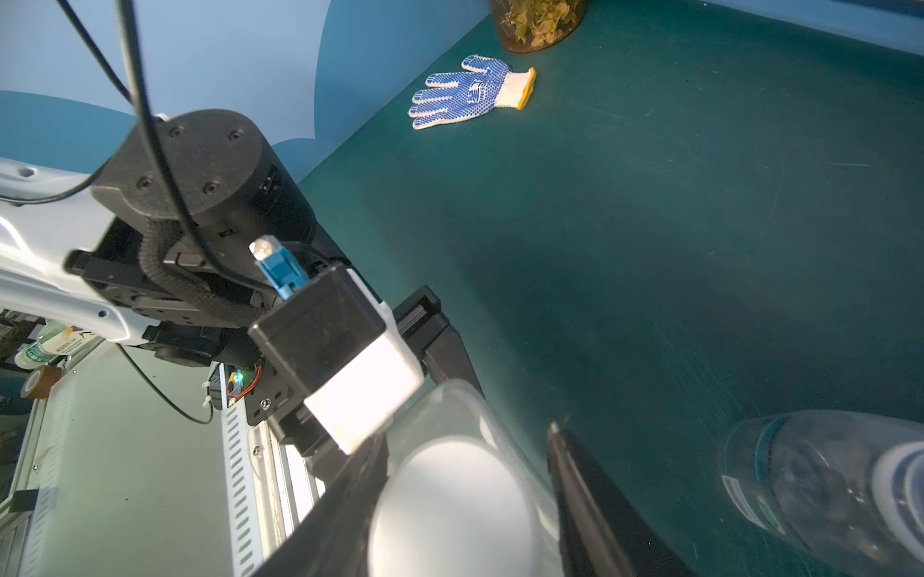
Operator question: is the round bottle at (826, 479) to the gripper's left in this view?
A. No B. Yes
A
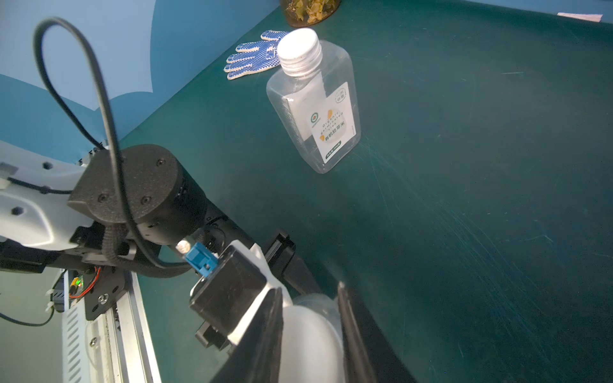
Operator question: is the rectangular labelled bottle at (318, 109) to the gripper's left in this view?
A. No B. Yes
A
